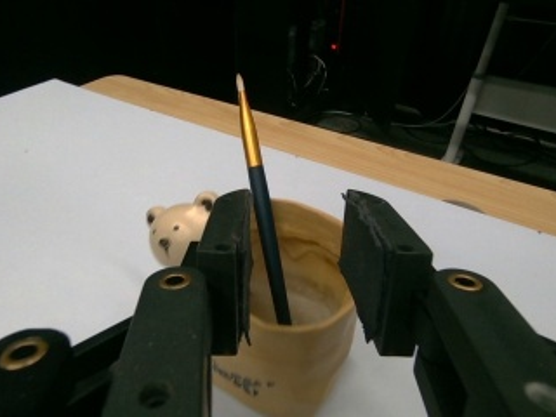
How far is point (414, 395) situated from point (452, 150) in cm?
153.6

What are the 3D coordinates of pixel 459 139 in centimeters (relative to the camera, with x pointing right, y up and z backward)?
(71.2, 27.0, -150.4)

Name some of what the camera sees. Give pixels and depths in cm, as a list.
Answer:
- pencil brush (261,202): 13.1 cm

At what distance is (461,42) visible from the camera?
4.750 ft

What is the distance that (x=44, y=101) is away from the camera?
46.5 centimetres

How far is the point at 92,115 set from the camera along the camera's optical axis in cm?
43.4

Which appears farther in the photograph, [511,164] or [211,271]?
[511,164]

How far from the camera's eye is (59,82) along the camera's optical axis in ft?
1.685

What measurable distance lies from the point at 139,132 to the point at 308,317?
11.85 inches

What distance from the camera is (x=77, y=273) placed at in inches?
9.66

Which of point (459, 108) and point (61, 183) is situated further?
point (459, 108)

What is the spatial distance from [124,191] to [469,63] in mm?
1541

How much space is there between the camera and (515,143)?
5.876 feet

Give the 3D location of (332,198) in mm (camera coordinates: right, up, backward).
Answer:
(44, 8, -309)

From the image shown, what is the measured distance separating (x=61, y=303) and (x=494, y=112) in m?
1.576

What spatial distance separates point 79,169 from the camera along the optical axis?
1.131 ft

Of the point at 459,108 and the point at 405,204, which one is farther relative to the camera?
the point at 459,108

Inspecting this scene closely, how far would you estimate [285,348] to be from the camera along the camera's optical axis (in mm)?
131
